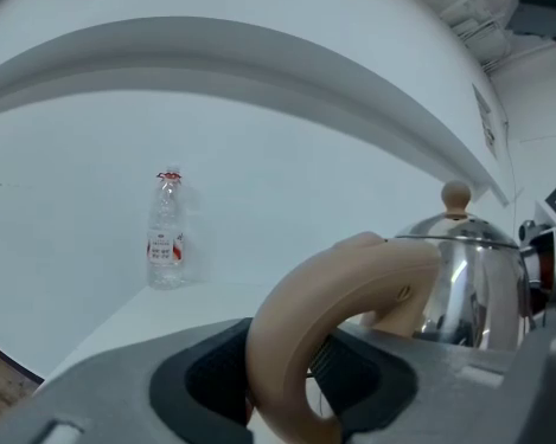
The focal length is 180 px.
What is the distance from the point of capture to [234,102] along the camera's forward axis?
490 mm

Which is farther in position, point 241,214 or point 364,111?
point 364,111

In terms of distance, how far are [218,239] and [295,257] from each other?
0.243m

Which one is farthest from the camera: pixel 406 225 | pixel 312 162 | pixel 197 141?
pixel 406 225

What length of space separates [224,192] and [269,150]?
0.598 feet

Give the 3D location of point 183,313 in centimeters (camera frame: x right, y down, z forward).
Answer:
(-19.2, 18.0, 30.9)

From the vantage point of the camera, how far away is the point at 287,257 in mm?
551

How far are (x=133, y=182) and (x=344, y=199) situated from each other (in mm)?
658

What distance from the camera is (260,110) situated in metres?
0.511

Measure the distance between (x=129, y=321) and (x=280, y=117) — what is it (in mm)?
638

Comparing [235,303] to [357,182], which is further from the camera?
[357,182]

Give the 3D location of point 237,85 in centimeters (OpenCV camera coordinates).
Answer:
(-12.7, -43.0, 48.9)

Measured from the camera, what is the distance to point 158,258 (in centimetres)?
38.1

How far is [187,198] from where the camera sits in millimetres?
472

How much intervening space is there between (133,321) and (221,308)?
0.178 meters

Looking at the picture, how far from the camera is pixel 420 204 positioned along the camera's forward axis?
2.280 feet

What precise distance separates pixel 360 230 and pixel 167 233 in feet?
1.998

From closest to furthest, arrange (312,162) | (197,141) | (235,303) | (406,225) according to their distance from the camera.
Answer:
(235,303), (197,141), (312,162), (406,225)

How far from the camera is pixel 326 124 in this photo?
0.565m

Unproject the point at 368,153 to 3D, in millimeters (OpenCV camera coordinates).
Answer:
(334, -263, 610)

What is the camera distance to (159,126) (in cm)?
44.1

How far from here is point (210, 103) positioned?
1.553 feet
